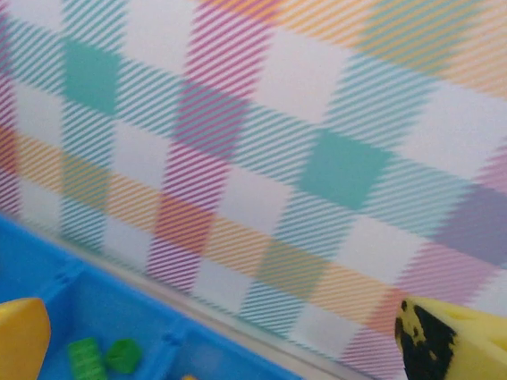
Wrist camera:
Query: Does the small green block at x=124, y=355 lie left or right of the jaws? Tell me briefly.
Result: Easy: left.
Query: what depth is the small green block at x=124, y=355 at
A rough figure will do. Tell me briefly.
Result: I'd say 0.45m.
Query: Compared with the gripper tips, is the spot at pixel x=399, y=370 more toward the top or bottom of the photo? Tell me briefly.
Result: The spot at pixel x=399, y=370 is nearer the bottom of the photo than the gripper tips.
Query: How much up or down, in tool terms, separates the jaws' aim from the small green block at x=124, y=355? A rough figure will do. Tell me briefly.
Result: Just 0.33m down.
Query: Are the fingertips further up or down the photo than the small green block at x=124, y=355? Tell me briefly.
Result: In the photo, the fingertips appear further up.
